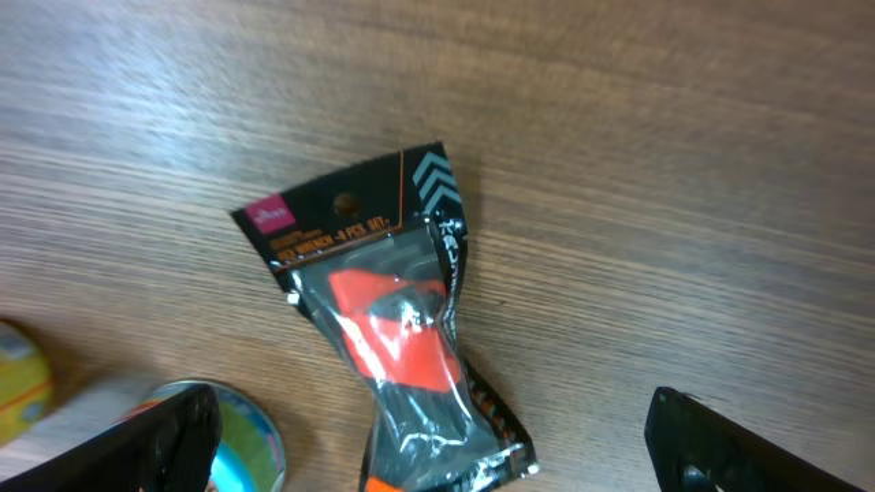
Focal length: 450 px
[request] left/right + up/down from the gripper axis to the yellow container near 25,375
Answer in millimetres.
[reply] Left 166mm, down 51mm.
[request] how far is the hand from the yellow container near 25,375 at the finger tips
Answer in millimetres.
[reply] Approximately 186mm.
